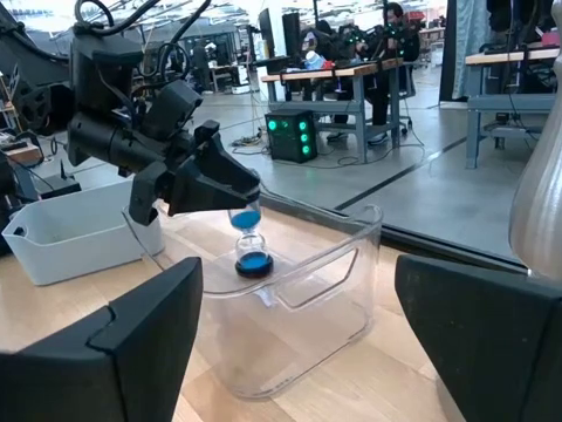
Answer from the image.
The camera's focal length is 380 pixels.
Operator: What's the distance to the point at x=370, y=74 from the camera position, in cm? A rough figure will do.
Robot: approx. 322 centimeters
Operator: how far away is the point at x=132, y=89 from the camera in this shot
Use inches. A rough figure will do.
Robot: approx. 16 inches
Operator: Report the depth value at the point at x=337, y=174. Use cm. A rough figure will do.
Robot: approx. 325 centimeters
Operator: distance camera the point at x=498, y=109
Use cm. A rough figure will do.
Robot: approx. 270 centimeters
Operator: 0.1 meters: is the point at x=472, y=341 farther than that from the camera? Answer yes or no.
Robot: no
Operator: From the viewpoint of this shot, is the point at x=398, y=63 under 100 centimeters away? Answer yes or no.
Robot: no
